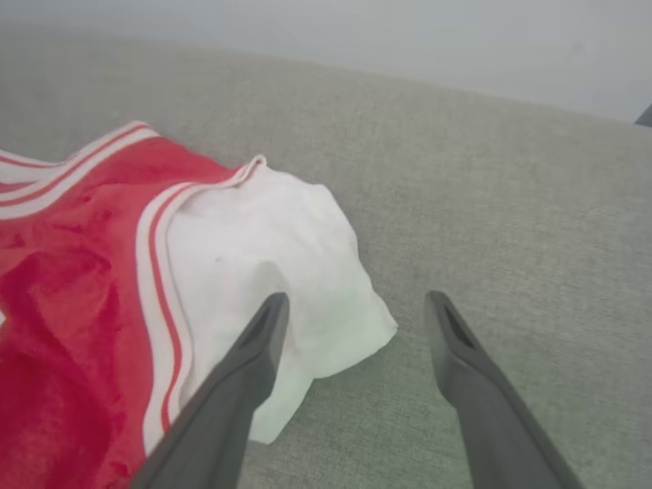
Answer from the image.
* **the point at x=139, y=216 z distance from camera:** 16.1 centimetres.
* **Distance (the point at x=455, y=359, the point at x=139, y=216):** 14.9 centimetres.
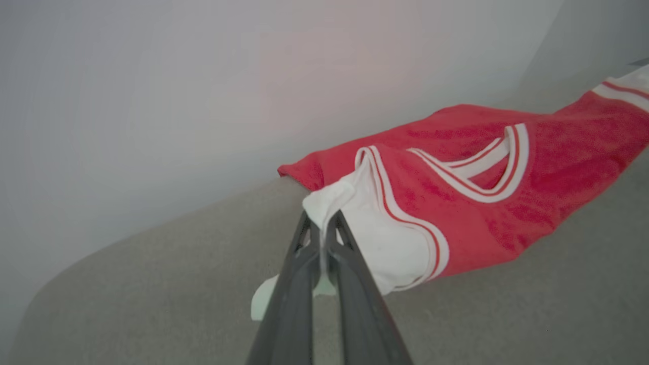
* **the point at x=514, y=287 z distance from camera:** 23.4 centimetres.
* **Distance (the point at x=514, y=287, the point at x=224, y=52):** 40.4 centimetres.
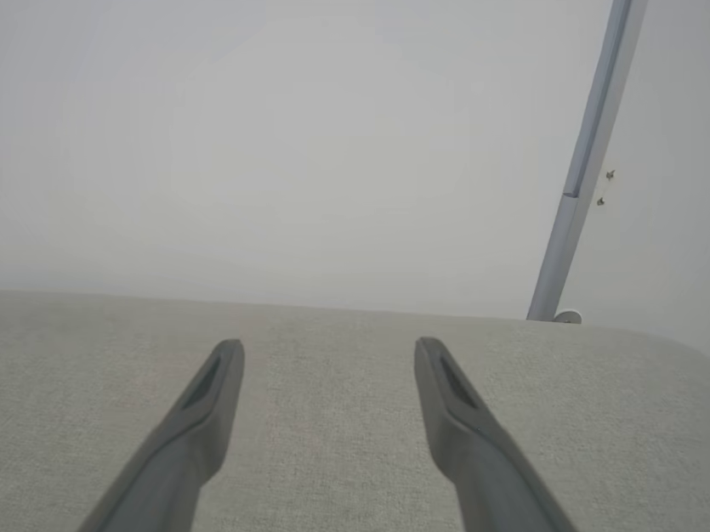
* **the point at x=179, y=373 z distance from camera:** 34.2 centimetres.
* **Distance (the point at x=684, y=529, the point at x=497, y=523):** 28.9 centimetres.
